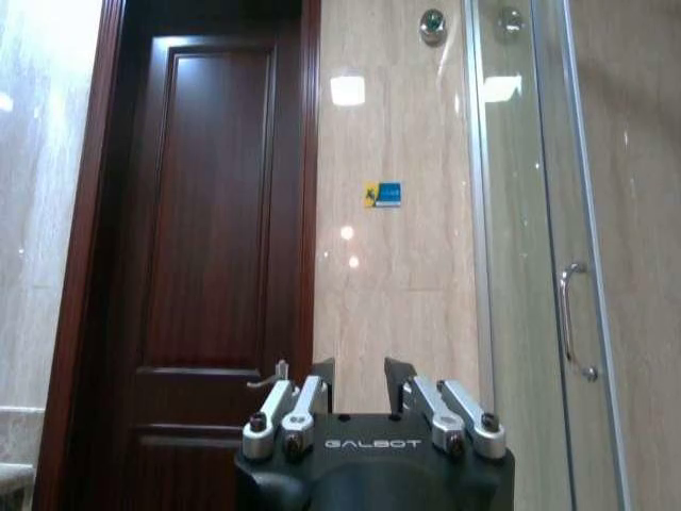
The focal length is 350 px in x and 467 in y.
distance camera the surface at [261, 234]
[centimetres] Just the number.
123.3
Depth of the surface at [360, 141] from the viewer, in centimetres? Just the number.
117.6
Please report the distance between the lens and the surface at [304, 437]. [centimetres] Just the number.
12.8
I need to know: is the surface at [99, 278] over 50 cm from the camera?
yes
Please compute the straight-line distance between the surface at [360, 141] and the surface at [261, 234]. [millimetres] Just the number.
427
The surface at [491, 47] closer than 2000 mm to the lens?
yes
